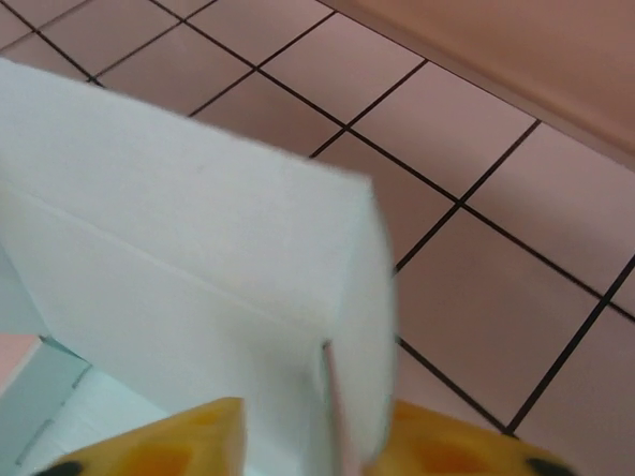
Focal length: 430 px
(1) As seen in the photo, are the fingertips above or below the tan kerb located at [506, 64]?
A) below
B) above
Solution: A
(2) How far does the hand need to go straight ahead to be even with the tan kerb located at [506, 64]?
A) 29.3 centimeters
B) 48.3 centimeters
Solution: A
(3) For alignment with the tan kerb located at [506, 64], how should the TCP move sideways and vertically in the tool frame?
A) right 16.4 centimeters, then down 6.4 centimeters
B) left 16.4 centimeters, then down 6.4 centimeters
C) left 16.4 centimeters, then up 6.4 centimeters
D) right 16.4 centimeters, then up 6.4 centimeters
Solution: D
